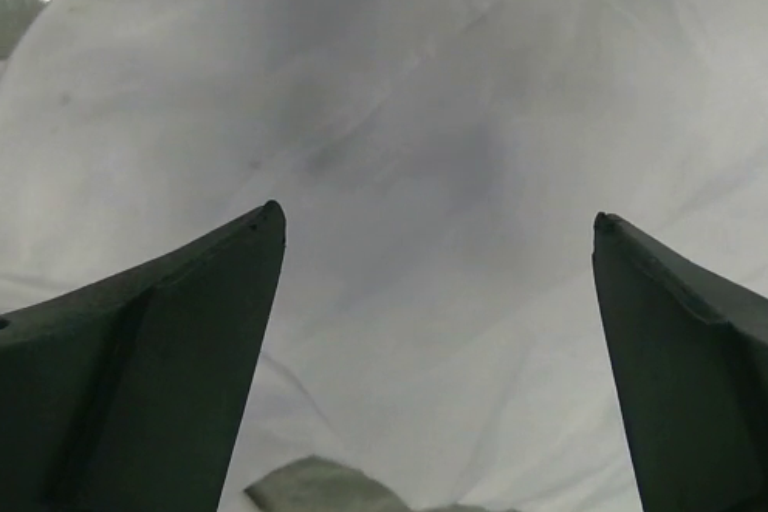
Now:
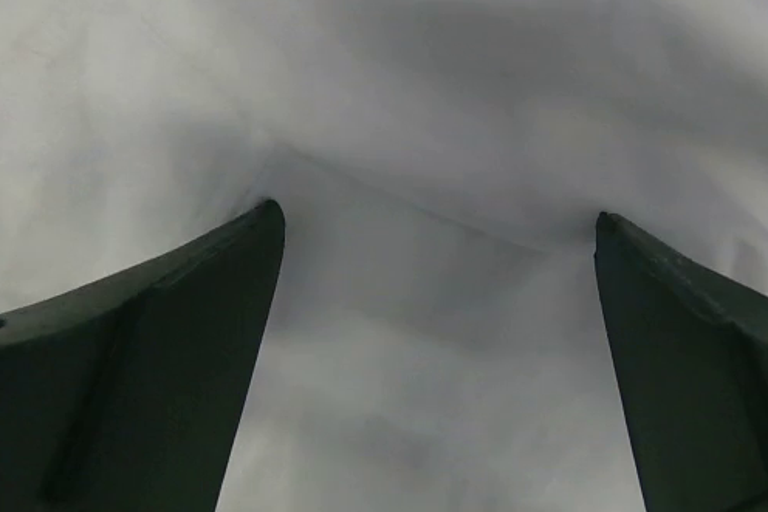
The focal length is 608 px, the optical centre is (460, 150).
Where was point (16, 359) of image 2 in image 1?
on the gripper
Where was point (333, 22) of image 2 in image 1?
out of view
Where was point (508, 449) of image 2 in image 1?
out of view
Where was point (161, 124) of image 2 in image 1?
out of view
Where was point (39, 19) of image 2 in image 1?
out of view
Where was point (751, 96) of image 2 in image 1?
out of view
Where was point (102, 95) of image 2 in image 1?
out of view
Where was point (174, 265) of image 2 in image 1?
on the gripper
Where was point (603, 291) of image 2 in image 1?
on the gripper
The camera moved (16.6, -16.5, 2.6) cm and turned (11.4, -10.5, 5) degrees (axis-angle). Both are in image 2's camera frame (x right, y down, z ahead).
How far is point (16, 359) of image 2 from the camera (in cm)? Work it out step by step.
Same point in image 1: it moves with the camera, so can't triangulate
Depth ≈ 6.2 cm
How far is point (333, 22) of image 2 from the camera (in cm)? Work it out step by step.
Same point in image 1: out of view, so can't triangulate
Depth ≈ 14.2 cm
